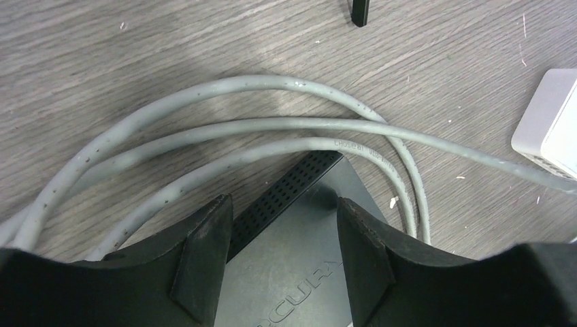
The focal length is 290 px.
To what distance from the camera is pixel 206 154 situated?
143 mm

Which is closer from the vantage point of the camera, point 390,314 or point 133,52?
point 390,314

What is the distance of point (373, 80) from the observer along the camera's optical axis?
16.8 cm

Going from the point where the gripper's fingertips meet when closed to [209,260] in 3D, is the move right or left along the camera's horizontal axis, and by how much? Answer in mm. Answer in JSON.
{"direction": "left", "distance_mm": 26}

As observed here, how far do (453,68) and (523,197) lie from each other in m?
0.17

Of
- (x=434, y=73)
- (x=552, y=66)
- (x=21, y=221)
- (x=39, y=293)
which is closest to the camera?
(x=39, y=293)

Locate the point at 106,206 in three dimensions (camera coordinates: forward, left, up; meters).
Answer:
(0.132, 0.082, -0.018)

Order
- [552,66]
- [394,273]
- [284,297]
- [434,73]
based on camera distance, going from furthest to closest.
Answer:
[552,66] → [434,73] → [284,297] → [394,273]

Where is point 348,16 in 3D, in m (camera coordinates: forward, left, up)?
(0.151, -0.031, 0.077)

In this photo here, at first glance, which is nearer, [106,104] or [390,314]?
[390,314]

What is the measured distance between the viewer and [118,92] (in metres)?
0.12

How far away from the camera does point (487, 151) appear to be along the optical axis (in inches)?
8.99

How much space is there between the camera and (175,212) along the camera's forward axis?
146 millimetres

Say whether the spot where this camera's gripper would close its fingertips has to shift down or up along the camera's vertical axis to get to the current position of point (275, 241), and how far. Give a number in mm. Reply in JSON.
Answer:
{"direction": "down", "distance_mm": 20}

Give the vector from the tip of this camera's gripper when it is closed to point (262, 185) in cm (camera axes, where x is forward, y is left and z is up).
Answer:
(1.1, 1.1, 0.7)

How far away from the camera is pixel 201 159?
5.63 inches

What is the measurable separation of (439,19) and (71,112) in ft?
0.65

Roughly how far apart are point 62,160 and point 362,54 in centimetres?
15.2

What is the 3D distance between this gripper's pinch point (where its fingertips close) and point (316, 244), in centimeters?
2.9

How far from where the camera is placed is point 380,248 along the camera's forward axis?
0.08 meters

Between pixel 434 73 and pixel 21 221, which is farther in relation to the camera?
pixel 434 73

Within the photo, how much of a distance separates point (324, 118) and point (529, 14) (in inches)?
6.76

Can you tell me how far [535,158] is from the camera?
0.772 ft

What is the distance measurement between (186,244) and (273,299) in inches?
3.44

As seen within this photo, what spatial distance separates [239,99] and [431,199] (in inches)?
6.37

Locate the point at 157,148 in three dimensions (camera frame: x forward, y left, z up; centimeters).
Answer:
(12.9, 5.7, 0.7)

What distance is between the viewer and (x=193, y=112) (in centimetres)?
13.5
